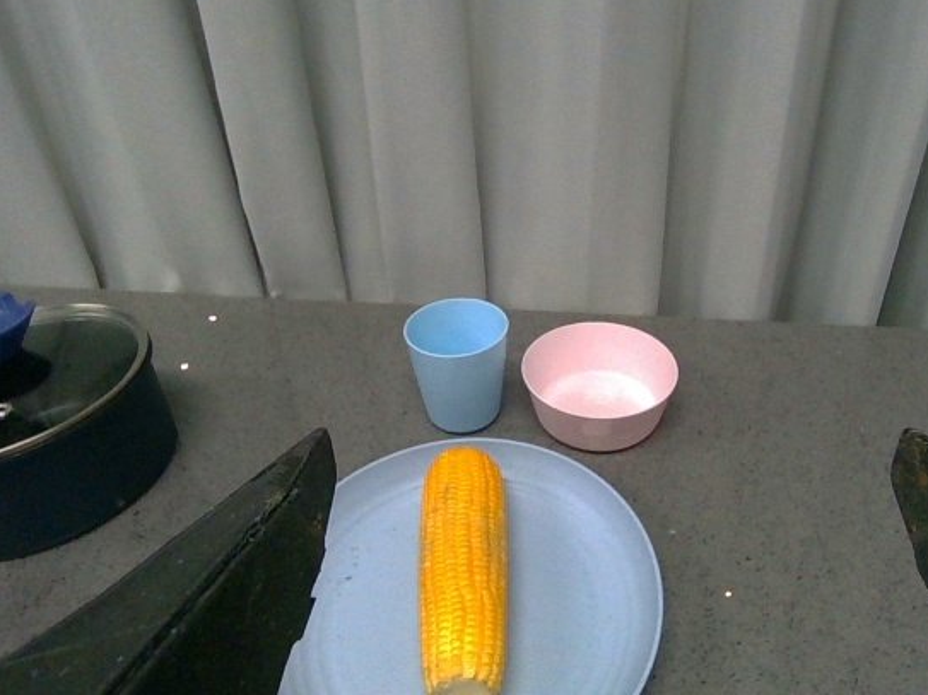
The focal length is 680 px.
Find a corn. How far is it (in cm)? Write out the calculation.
Pixel: (462, 564)
Endpoints: (419, 570), (506, 570)
Size in the image = 506 − 419 = 87 px
Physical size ≈ 4.8 cm
Distance from the camera = focal length × physical size ÷ size in the image = 680 × 4.8 ÷ 87 = 37.5 cm
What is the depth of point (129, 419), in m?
0.45
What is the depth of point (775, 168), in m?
0.59
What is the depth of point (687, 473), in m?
0.49
